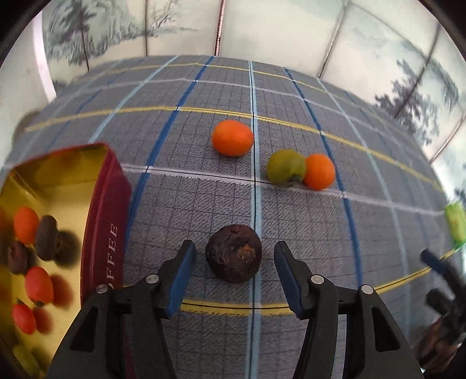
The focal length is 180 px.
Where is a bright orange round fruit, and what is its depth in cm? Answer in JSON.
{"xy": [232, 137], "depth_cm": 15.6}
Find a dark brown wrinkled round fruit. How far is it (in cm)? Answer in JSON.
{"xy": [233, 254], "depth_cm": 10.4}
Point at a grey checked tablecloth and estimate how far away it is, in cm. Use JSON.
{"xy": [291, 219], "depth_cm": 15.0}
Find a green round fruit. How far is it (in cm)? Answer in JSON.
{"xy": [286, 167], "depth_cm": 14.4}
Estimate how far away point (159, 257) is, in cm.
11.8
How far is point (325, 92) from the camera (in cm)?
35.3
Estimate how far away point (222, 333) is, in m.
0.096
